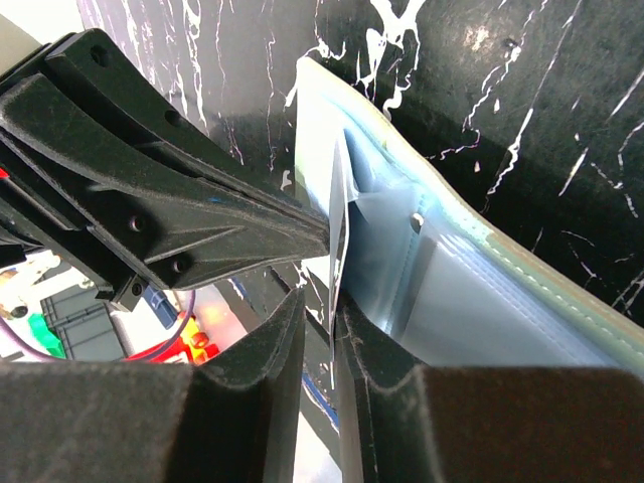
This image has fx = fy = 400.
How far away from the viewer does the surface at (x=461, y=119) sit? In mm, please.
106 mm
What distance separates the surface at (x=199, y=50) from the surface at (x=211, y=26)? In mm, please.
29 mm
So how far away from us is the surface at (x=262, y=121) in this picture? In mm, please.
200 mm
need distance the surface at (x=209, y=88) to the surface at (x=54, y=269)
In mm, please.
1377 mm
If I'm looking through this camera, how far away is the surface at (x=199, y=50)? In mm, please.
233 mm
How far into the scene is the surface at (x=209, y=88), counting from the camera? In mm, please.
241 mm
